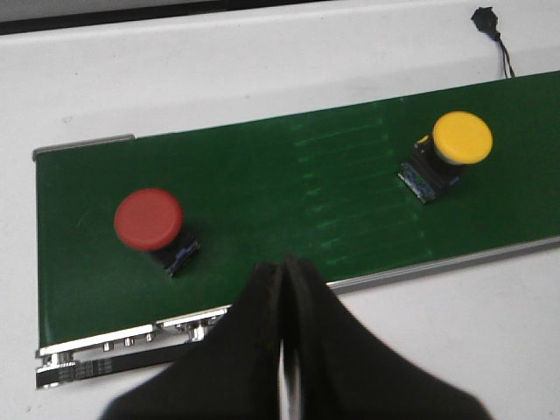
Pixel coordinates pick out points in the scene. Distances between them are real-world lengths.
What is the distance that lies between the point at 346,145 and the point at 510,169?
0.137 meters

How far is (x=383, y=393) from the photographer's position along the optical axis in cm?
6.1

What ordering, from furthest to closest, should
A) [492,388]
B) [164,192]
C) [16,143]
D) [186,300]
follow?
[16,143] > [492,388] > [186,300] > [164,192]

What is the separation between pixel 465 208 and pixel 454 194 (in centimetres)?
1.4

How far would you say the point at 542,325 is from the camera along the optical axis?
1.252 feet

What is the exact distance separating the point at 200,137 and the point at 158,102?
115 millimetres

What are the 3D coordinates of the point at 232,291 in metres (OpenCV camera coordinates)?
(-0.035, 0.073, 0.310)

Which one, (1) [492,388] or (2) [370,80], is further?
(2) [370,80]

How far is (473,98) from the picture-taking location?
381mm

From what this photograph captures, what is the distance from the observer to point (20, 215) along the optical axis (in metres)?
0.392

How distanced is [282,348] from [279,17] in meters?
0.446

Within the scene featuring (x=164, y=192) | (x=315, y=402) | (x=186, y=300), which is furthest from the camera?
(x=186, y=300)

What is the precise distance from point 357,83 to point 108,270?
30.9 centimetres

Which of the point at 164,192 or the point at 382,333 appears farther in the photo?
the point at 382,333

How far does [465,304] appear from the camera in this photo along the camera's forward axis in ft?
1.262

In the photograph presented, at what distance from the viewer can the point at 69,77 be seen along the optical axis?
1.465ft

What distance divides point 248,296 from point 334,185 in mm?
254

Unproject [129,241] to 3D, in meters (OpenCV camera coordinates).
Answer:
(-0.090, 0.030, 0.257)

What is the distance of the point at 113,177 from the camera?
33.7 cm

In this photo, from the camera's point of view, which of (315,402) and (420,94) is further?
(420,94)

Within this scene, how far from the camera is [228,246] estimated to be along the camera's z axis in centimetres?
32.2

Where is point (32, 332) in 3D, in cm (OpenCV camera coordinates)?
(-20.4, 11.7, 35.7)

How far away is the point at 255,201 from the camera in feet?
1.103
